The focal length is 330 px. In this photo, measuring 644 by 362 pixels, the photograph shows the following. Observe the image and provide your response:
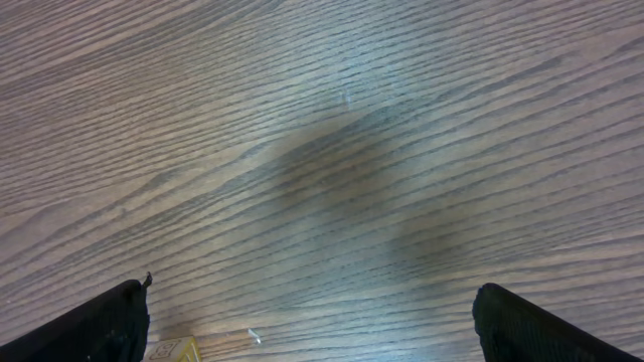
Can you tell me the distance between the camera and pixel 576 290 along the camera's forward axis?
21.6cm

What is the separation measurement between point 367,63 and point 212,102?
10.5 centimetres

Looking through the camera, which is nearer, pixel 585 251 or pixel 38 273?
pixel 585 251

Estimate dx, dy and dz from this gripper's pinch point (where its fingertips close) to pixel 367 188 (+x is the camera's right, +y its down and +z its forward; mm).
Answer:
(33, -29, 124)

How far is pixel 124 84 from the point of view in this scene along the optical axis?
0.735ft

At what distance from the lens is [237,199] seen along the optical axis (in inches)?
9.02

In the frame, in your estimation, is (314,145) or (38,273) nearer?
(314,145)

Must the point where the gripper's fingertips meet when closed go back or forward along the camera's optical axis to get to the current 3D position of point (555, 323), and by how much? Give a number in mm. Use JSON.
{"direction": "back", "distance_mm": 26}

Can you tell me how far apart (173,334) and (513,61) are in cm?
30.6

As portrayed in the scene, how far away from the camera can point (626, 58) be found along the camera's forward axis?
7.52 inches

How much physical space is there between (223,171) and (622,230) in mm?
264

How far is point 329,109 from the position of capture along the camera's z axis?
21.3cm

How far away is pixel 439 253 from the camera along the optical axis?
0.726ft

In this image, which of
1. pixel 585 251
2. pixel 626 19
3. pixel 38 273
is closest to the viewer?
pixel 626 19

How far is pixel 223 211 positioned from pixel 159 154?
0.061 m

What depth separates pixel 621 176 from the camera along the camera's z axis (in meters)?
0.202

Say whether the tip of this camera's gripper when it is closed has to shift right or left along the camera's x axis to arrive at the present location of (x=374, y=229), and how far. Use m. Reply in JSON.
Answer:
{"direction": "right", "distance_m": 0.038}

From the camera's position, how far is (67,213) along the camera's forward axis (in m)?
0.245

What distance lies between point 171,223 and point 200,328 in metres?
0.085

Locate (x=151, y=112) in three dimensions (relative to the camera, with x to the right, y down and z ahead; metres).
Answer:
(-0.116, -0.047, 0.225)

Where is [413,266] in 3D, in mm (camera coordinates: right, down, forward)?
(65, 60, 225)

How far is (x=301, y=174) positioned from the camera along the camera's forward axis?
8.73 inches

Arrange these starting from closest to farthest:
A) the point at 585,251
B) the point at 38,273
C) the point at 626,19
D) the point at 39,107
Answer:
the point at 626,19
the point at 585,251
the point at 39,107
the point at 38,273

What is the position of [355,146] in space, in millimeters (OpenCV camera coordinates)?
(24, -22, 215)

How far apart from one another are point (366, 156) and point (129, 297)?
162 mm

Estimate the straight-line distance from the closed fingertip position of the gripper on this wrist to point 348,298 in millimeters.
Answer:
149
